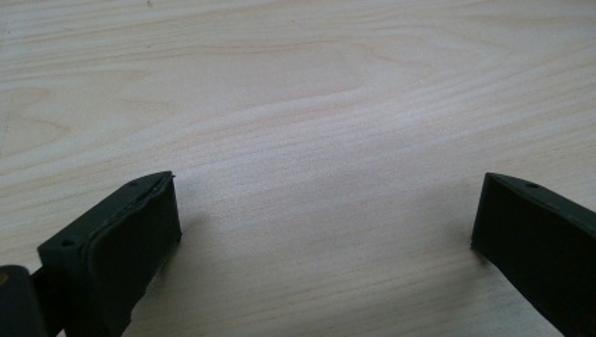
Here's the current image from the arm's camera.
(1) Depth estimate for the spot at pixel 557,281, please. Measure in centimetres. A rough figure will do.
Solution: 6 cm
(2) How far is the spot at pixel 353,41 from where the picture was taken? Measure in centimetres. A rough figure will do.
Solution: 14 cm
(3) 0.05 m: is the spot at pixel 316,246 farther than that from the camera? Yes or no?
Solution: Yes
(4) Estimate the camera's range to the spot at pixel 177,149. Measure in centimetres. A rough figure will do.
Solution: 11 cm
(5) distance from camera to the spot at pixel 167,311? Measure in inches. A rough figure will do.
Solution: 4 in
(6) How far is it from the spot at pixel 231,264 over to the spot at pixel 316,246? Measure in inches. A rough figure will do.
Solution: 1 in
